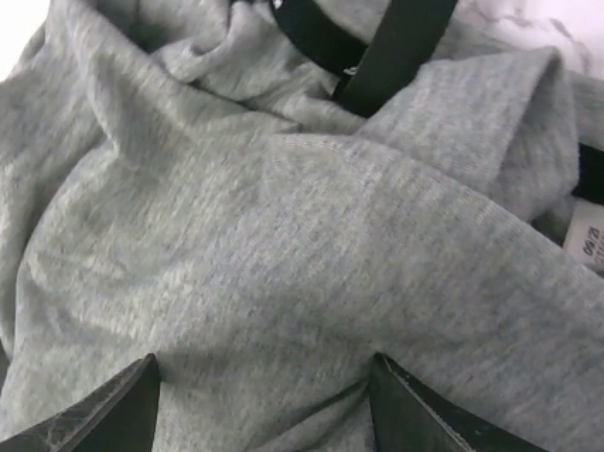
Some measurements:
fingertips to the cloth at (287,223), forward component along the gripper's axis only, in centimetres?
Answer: 2.5 centimetres
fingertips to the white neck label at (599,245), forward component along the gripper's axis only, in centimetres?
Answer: 1.4 centimetres
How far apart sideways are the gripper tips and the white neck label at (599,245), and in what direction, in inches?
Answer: right 3.2 inches
